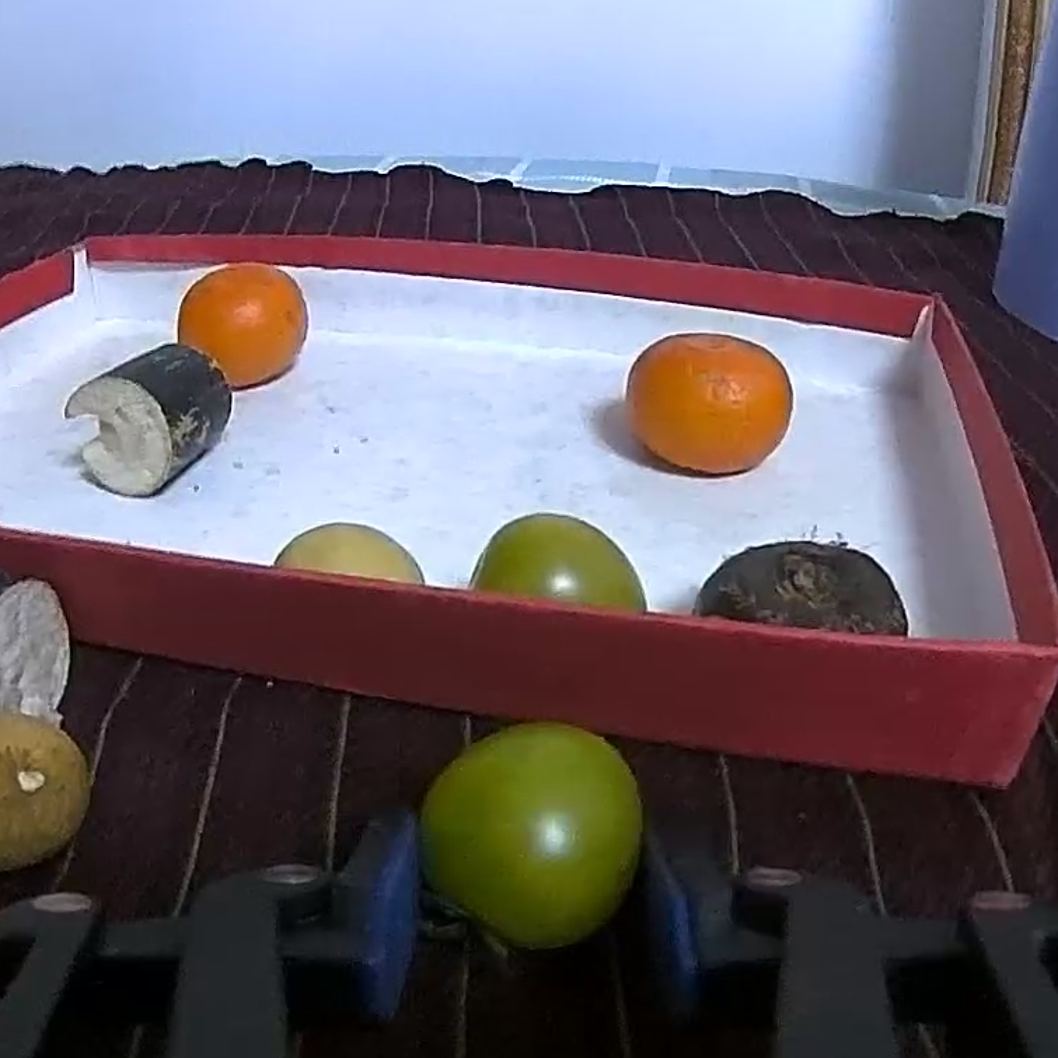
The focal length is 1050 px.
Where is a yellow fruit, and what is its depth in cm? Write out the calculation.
Location: (349, 552)
Edges: (286, 544), (413, 558)
Size in pixels = √((413 - 286)² + (558 - 544)²) = 128 px
True size ≈ 2.6 cm
Distance from the camera = focal length · true size / size in pixels = 1050 · 2.6 / 128 = 21.3 cm
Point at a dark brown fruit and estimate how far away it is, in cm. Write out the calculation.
Location: (802, 587)
Edges: (710, 575), (898, 593)
Size in pixels = √((898 - 710)² + (593 - 575)²) = 189 px
True size ≈ 3.8 cm
Distance from the camera = focal length · true size / size in pixels = 1050 · 3.8 / 189 = 21.1 cm
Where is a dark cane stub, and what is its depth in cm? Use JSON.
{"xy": [150, 419], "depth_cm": 25.6}
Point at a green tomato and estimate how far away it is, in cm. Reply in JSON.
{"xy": [531, 833], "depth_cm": 12.7}
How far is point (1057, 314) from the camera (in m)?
0.394
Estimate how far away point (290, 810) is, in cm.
18.0
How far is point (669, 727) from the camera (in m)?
0.190
